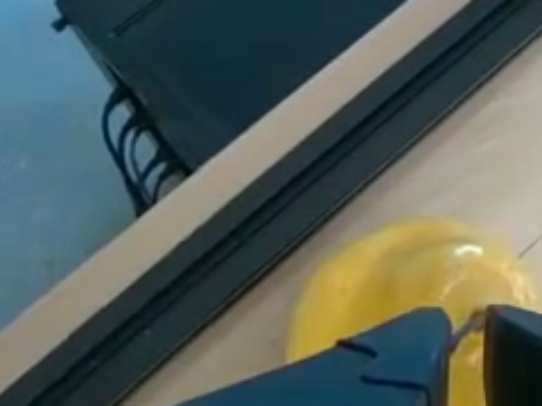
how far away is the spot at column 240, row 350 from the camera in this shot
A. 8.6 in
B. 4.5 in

A.

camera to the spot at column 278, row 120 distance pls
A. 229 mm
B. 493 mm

A.

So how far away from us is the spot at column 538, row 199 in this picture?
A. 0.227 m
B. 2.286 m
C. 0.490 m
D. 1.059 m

A.

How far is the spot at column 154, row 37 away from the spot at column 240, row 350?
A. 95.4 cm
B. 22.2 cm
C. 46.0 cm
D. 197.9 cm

C.

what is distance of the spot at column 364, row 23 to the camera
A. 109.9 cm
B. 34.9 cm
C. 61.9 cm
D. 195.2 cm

C.

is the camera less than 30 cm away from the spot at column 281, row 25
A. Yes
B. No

B.

